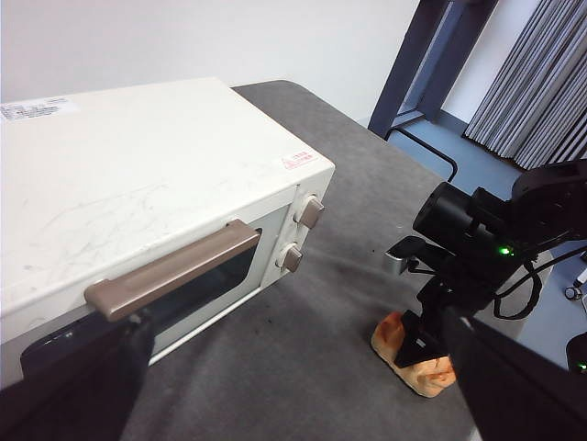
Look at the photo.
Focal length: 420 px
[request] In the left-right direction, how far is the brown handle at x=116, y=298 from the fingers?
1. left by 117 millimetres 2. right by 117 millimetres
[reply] 1. left by 117 millimetres
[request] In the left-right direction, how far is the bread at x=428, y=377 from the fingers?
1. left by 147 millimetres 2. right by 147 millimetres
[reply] 2. right by 147 millimetres
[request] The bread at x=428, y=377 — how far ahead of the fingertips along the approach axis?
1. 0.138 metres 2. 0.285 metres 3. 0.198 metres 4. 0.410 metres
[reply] 2. 0.285 metres
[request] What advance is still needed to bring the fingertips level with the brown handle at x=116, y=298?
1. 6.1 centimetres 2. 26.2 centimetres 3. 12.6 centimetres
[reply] 3. 12.6 centimetres
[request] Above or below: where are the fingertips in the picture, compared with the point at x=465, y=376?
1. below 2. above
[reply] 2. above
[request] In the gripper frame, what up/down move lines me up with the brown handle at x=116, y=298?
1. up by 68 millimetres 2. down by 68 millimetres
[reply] 2. down by 68 millimetres
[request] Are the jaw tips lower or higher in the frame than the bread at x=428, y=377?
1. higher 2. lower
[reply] 1. higher
